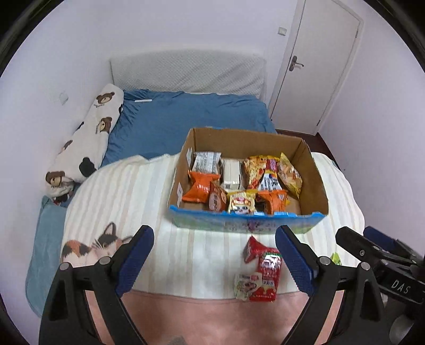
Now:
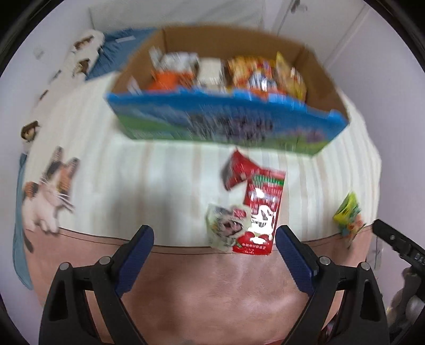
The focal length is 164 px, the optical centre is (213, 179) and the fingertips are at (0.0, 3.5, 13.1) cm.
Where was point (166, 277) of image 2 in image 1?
[205, 319]
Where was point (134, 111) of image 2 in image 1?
[188, 217]
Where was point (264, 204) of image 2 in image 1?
[270, 270]
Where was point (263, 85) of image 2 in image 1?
[270, 185]
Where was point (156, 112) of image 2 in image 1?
[202, 219]
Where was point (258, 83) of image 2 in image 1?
[267, 184]
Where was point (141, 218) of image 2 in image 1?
[188, 283]
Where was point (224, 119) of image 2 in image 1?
[246, 223]
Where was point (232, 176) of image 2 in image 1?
[250, 255]
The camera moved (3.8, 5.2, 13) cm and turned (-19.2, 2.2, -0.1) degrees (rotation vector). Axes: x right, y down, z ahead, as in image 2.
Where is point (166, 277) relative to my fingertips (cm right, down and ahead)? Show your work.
Same point in image 1: (205, 319)
Lens distortion: too large to triangulate
Estimated depth: about 19.9 cm
Right of the camera: about -6.7 cm
Down from the camera: about 14.1 cm
Offset = (right, down, depth) - fingertips = (-6.7, 14.1, 19.9) - (0.0, 3.5, 13.1) = (-6.7, 10.6, 6.8) cm
If I closed now, would that point be between the fingertips? no
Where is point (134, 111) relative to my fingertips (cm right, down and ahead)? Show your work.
Same point in image 1: (188, 217)
Lens distortion: too large to triangulate
Estimated depth: about 17.2 cm
Right of the camera: about -9.7 cm
Down from the camera: about -8.4 cm
Offset = (right, down, depth) - fingertips = (-9.7, -8.4, 17.2) - (0.0, 3.5, 13.1) = (-9.7, -11.9, 4.1) cm
If I closed now, would that point be between the fingertips? no
